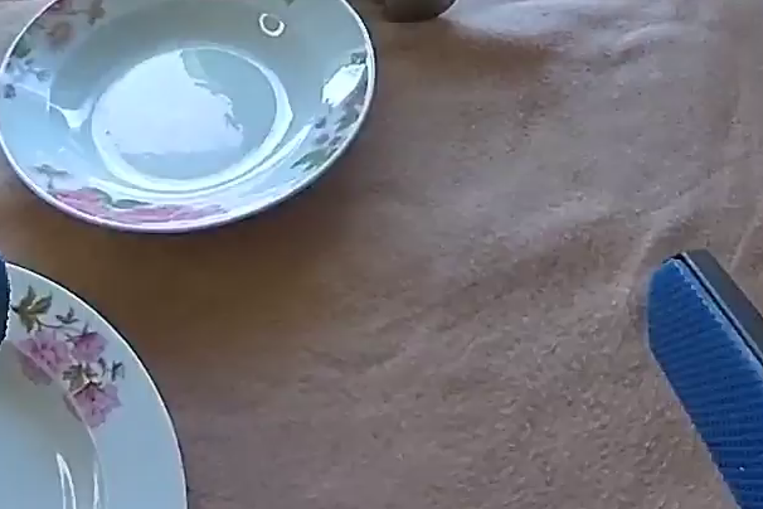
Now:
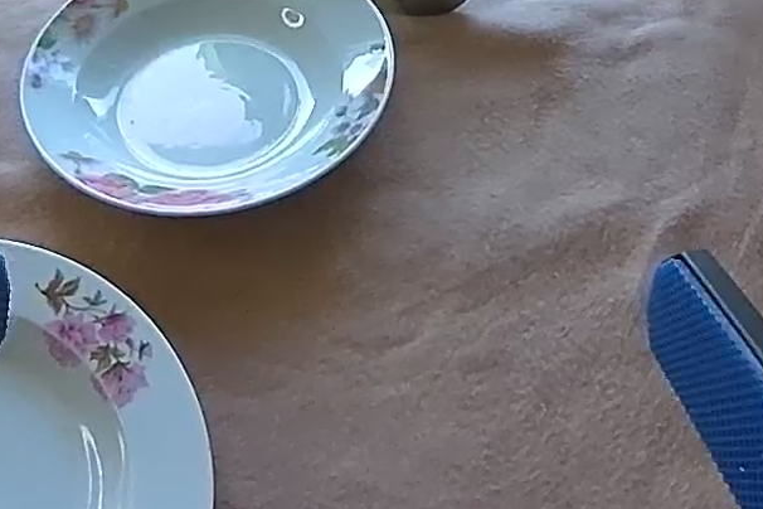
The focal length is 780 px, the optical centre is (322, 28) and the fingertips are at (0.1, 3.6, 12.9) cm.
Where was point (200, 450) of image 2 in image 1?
[173, 473]
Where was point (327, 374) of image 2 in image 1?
[308, 392]
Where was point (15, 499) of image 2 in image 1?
out of view
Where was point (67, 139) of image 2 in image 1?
[40, 151]
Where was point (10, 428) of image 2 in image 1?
out of view
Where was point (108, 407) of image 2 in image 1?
[81, 428]
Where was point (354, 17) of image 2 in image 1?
[335, 23]
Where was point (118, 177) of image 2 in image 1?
[92, 190]
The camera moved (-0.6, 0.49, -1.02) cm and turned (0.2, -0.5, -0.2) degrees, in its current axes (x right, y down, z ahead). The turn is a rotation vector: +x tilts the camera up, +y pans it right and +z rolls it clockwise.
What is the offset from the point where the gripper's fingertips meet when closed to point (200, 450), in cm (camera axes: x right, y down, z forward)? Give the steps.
Same point in image 1: (173, 473)
Lens distortion: too large to triangulate
Depth ≈ 23.8 cm
Right of the camera ≈ -4.2 cm
Down from the camera ≈ 14.6 cm
From the fingertips = (right, down, depth) - fingertips = (-4.2, 14.6, 23.8) - (0.1, 3.6, 12.9) = (-4.3, 11.0, 10.9) cm
Between the fingers? no
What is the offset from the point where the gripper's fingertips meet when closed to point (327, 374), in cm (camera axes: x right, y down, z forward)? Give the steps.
Same point in image 1: (308, 392)
Lens distortion: too large to triangulate
Depth ≈ 28.5 cm
Right of the camera ≈ 0.2 cm
Down from the camera ≈ 13.6 cm
From the fingertips = (right, down, depth) - fingertips = (0.2, 13.6, 28.5) - (0.1, 3.6, 12.9) = (0.1, 10.0, 15.6) cm
Between the fingers? no
